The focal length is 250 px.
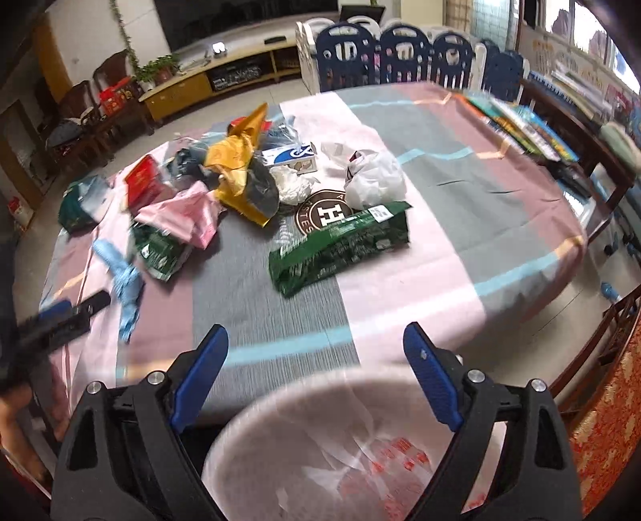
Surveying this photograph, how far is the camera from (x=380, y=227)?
0.729 ft

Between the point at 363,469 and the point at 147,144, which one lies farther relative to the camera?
the point at 147,144

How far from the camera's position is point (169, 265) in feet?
0.81

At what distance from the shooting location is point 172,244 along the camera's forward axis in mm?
256

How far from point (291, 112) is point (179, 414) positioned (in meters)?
0.51

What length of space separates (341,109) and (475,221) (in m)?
0.34

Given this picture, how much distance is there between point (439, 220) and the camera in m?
0.26

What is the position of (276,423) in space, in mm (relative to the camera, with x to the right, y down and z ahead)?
(-36, 143, 179)

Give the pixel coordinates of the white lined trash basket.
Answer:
(340,449)

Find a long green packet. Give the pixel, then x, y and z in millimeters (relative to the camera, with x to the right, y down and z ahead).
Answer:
[340, 248], at (21, -11, 225)

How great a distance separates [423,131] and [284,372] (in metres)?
0.41

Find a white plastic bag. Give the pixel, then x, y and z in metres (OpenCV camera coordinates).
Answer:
(374, 180), at (0.057, -0.080, 0.234)

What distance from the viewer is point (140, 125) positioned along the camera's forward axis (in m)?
1.80

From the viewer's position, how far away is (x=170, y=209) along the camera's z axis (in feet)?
0.72

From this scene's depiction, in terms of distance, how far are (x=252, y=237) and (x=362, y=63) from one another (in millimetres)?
1437

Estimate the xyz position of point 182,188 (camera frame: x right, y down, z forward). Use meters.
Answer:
(-0.200, -0.105, 0.314)

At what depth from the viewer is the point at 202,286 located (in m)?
0.25

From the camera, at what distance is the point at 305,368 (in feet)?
0.64
